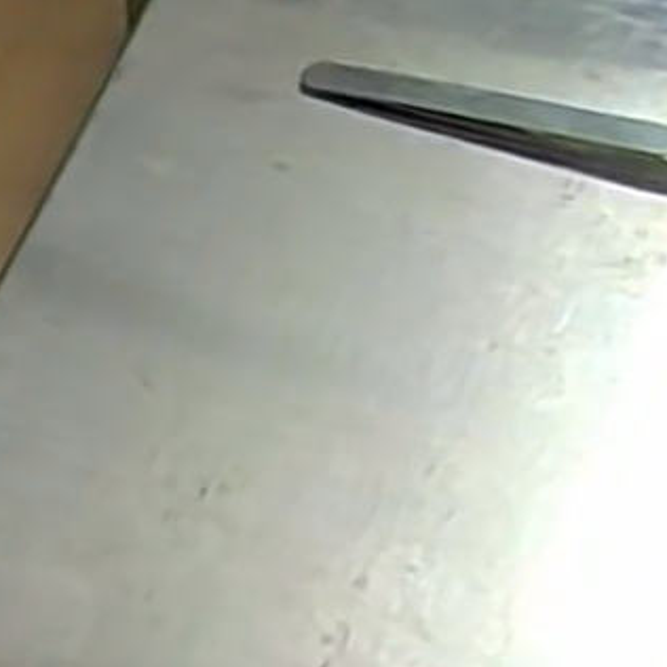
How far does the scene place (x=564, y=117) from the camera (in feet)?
1.08

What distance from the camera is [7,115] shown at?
4.296ft

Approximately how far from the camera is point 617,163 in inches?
12.81

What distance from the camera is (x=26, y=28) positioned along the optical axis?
4.520ft

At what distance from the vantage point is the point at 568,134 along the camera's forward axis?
329mm
